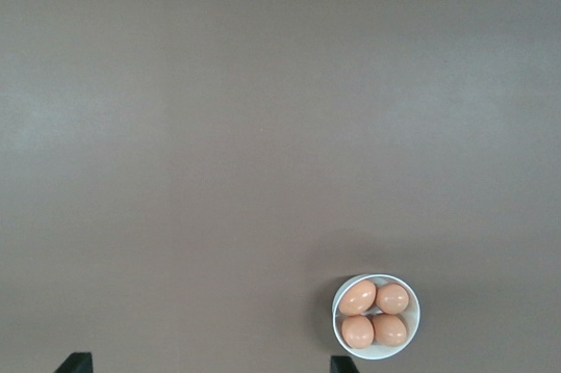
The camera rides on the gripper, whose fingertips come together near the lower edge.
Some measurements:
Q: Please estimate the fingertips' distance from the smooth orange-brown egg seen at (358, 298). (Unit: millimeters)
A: ~411 millimeters
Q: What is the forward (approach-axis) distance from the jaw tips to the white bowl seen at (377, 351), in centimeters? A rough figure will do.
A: ~36 centimeters
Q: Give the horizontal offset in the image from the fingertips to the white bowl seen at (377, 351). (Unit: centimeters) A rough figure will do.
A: right by 20 centimeters
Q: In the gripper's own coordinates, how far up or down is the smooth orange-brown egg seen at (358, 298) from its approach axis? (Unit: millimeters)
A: down by 91 millimeters
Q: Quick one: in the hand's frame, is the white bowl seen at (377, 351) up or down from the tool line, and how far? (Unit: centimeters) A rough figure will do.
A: down by 16 centimeters
